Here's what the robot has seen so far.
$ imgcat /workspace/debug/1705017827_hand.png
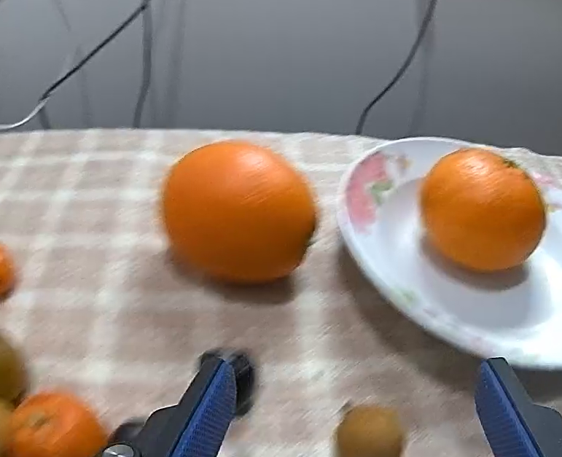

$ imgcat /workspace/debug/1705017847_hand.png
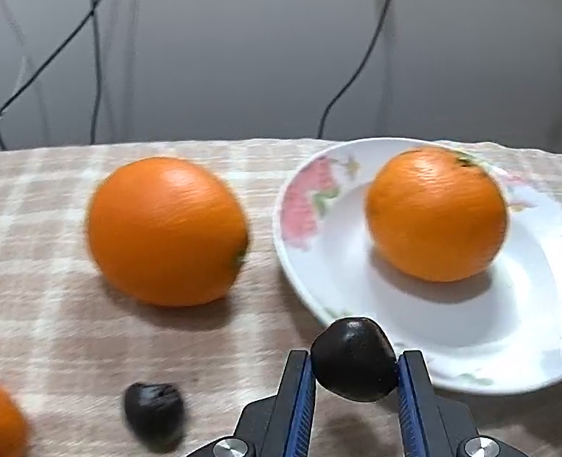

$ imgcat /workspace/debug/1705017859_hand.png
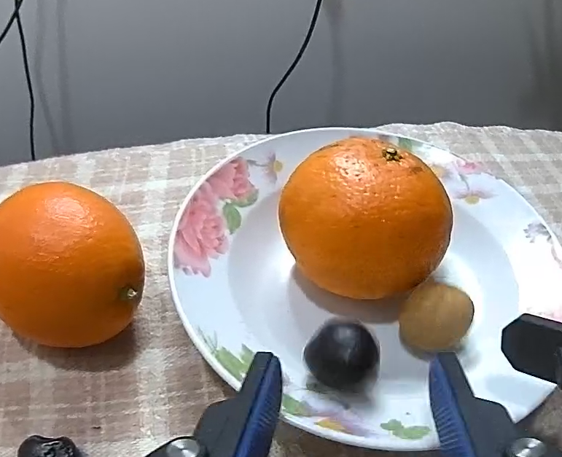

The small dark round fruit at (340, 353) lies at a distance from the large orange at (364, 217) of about 50 millimeters.
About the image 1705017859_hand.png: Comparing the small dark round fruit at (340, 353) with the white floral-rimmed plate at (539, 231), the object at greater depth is the white floral-rimmed plate.
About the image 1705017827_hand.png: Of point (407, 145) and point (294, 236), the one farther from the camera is point (407, 145).
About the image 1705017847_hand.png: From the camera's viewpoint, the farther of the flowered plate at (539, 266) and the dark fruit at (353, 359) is the flowered plate.
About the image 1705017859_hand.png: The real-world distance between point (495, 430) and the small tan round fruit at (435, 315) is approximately 84 millimeters.
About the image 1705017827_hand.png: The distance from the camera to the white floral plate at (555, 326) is 198 millimeters.
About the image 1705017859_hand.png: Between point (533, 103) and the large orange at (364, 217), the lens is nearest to the large orange at (364, 217).
